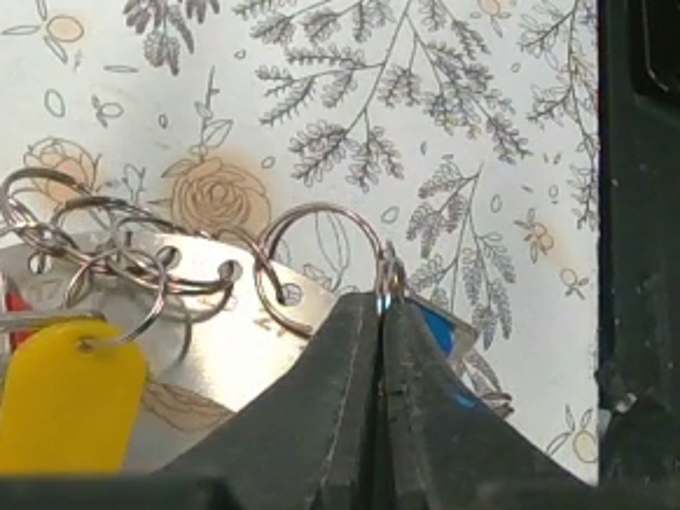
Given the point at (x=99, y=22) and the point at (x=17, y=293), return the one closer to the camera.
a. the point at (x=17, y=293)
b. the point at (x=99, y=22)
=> a. the point at (x=17, y=293)
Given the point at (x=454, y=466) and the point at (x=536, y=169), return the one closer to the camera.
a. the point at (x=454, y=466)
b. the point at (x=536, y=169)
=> a. the point at (x=454, y=466)
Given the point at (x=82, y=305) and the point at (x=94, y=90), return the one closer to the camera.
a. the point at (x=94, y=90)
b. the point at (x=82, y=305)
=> b. the point at (x=82, y=305)
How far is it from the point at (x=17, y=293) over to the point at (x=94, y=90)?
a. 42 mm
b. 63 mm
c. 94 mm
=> c. 94 mm
